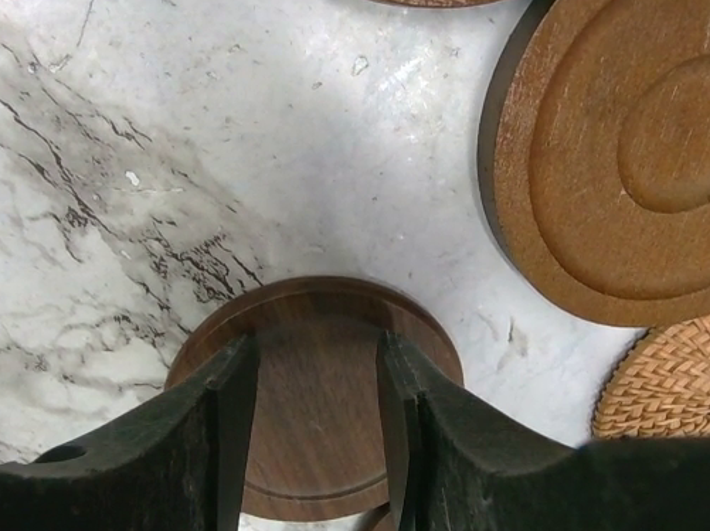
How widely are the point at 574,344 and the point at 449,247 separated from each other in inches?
2.25

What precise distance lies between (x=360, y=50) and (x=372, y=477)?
0.414ft

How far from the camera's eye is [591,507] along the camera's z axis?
1.38 inches

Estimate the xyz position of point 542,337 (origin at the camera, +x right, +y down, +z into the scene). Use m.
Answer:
(0.058, 0.022, 0.174)

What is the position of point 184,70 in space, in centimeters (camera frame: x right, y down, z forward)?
(-3.8, -4.4, 12.5)

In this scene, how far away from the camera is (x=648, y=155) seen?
147 millimetres

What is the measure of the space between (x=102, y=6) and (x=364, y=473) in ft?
0.48

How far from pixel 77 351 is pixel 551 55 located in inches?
5.62

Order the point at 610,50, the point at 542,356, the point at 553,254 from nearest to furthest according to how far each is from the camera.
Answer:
1. the point at 610,50
2. the point at 553,254
3. the point at 542,356

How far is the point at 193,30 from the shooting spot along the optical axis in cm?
12.2

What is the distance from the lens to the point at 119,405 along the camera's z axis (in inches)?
6.35

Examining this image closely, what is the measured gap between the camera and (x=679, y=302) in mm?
161

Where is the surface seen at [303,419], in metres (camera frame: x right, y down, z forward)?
(-0.015, 0.046, 0.164)

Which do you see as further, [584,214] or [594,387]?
[594,387]

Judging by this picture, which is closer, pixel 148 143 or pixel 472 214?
pixel 148 143

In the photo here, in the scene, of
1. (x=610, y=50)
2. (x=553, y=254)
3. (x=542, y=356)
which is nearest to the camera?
(x=610, y=50)

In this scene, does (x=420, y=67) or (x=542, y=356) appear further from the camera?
(x=542, y=356)

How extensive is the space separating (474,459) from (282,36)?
10.0 cm

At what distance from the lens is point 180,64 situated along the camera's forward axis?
0.408 feet

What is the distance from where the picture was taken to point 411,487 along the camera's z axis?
89mm

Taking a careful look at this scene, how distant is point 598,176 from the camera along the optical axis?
0.14m

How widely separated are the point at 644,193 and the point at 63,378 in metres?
0.17

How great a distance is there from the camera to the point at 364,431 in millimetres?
168
